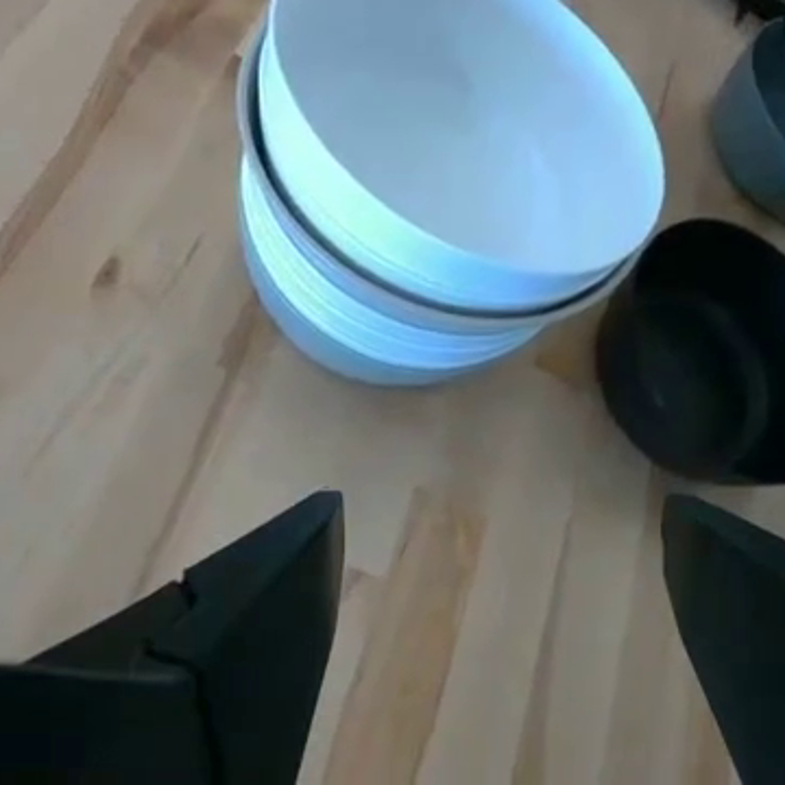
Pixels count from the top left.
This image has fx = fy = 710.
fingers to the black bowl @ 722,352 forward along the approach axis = 14.2 inches
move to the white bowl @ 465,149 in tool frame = left by 0.0 inches, up by 2.1 inches, forward by 7.5 inches
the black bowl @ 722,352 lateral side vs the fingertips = right
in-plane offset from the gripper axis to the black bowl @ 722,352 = right by 7.0 inches, down by 2.9 inches
